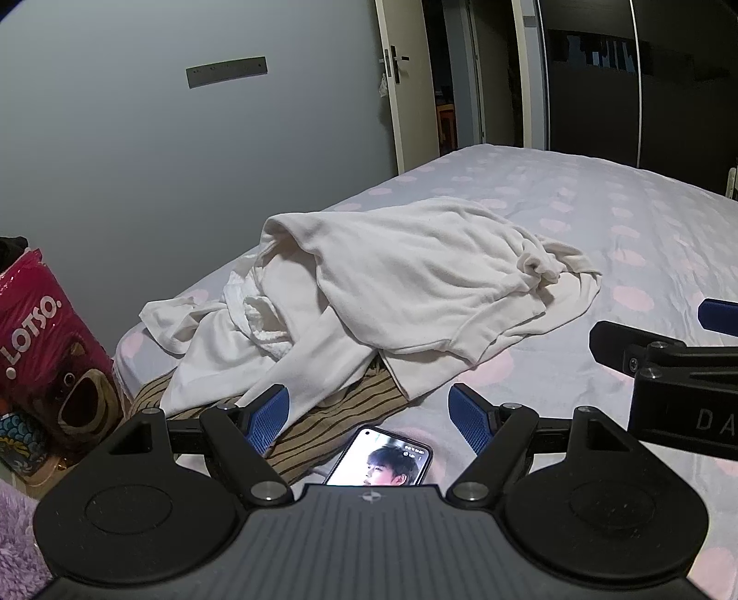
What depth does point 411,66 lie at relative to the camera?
211.6cm

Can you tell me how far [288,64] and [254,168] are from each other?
61.7 centimetres

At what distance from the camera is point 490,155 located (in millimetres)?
1310

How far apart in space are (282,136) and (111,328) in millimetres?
1258

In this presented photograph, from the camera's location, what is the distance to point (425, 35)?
7.331 ft

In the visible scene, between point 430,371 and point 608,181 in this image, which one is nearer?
point 430,371

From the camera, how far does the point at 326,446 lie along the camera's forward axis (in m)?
0.275

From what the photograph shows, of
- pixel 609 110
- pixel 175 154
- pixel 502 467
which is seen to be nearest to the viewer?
pixel 502 467

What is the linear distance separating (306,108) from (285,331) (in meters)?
1.735

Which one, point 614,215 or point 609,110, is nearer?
point 614,215

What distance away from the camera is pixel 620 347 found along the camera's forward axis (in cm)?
10.9

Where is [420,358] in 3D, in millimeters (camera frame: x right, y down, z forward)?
(47, 52, 339)

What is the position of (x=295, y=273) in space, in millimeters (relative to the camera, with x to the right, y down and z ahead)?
(-96, -41, 415)

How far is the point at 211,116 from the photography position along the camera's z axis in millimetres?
1242

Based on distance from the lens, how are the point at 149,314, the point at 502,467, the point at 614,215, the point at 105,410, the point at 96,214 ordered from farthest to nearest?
1. the point at 96,214
2. the point at 105,410
3. the point at 614,215
4. the point at 149,314
5. the point at 502,467

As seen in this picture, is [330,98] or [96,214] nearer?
[96,214]

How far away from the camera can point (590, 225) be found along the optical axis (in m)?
0.633

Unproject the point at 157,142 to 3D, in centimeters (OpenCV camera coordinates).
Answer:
(-89.0, -67.6, 109.0)

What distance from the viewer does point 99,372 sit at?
2.762 ft

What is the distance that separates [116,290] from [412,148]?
6.963ft

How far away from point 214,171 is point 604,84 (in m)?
2.581

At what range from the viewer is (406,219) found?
1.425 feet

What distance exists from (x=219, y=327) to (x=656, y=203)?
3.830 feet
